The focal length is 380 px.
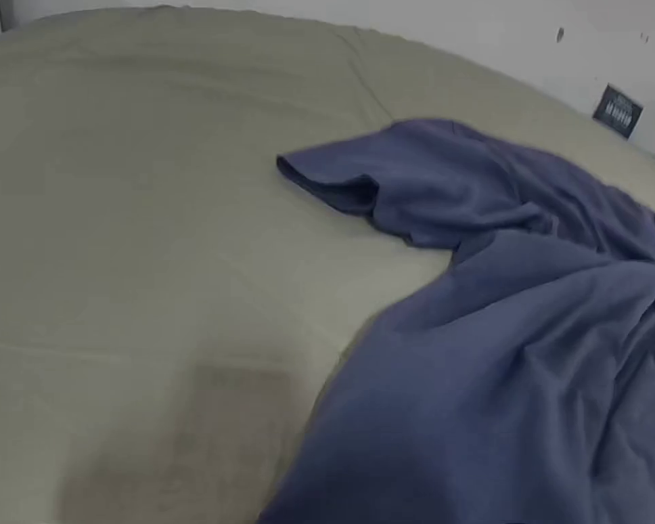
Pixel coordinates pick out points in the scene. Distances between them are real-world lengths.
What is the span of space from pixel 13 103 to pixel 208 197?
13.64 inches

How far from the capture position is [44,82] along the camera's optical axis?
15.60 inches

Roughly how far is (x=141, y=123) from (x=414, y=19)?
0.890 meters

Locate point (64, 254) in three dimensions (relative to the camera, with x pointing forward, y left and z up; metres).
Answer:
(0.205, 0.163, 0.012)

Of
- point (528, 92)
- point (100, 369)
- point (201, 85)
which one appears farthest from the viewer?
point (528, 92)

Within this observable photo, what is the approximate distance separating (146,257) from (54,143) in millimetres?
195

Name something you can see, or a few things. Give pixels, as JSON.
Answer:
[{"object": "shirt", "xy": [511, 354]}]

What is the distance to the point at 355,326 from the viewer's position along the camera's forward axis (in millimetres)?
211

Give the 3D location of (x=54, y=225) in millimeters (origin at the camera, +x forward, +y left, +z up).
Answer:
(221, 184, 34)

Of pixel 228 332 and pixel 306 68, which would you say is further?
pixel 306 68

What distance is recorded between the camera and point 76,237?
21.7 cm

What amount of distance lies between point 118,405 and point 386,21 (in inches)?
42.89

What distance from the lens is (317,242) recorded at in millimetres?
251

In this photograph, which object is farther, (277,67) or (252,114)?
(277,67)

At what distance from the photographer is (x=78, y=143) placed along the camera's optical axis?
29.4 cm

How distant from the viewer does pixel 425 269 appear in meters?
0.255

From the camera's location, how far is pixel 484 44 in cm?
94.1

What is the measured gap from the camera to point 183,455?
144 mm
